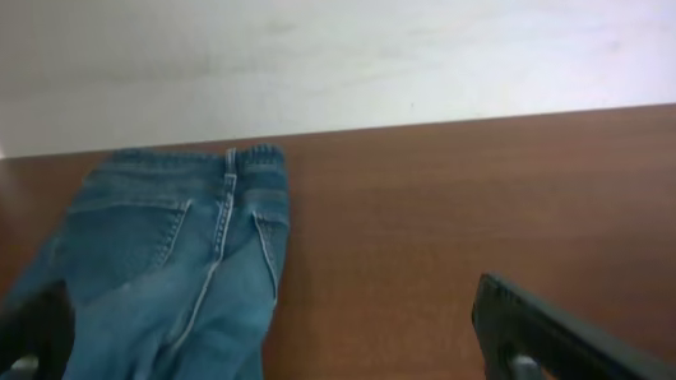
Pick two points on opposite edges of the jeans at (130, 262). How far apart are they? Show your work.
Physical size ~ 24.7 cm
Opposite edges: (33, 262), (283, 262)
Apparent size = 283 - 33 = 250 px
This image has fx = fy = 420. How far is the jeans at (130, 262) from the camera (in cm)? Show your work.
Distance from the camera = focal length * physical size / apparent size = 420 * 24.7 / 250 = 41.5 cm
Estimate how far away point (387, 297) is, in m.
0.382
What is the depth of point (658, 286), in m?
0.359
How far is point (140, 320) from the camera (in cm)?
29.4
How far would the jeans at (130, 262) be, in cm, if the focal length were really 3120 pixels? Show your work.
Distance from the camera = focal length * physical size / apparent size = 3120 * 24.7 / 250 = 308.3 cm
